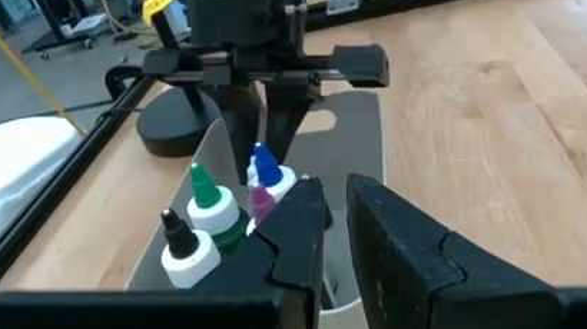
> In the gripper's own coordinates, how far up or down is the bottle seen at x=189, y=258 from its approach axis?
Down by 3.7 in
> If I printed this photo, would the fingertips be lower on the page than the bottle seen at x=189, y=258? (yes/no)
No
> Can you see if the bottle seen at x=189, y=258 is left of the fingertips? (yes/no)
Yes
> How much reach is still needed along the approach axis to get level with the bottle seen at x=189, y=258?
Around 3.8 in
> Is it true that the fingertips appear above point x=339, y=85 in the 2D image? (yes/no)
No
